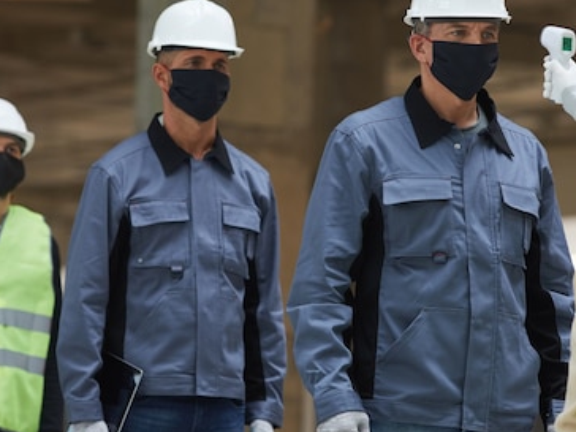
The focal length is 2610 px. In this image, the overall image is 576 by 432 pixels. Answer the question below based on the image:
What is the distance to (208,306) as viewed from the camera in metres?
6.55

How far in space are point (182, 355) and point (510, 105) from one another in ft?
76.4

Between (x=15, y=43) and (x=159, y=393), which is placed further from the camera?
(x=15, y=43)

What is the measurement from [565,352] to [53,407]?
95.6 inches

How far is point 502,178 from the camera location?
5.85 m

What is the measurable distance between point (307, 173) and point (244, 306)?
5357 mm

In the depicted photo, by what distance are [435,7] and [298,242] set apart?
6.31 meters

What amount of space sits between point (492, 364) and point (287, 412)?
639 cm

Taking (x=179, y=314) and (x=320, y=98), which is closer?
(x=179, y=314)

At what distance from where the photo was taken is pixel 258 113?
11.9 m

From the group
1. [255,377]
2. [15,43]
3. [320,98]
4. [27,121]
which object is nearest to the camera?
[255,377]

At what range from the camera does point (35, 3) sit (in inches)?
951

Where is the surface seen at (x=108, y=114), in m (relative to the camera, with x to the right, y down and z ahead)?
(-2.21, -1.25, 32.25)

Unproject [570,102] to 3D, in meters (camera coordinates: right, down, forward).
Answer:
(0.59, -0.24, 5.47)

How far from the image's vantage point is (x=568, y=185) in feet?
92.1

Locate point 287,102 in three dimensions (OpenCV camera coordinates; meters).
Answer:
(0.00, -0.52, 11.97)

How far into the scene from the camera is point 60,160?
3636 cm

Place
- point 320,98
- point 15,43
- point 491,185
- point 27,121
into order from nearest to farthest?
point 491,185, point 320,98, point 15,43, point 27,121

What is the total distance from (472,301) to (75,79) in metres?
24.0

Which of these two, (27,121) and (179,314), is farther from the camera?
(27,121)

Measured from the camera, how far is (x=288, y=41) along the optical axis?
39.4ft

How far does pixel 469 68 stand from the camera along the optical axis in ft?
19.1

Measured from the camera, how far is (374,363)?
5.66 meters
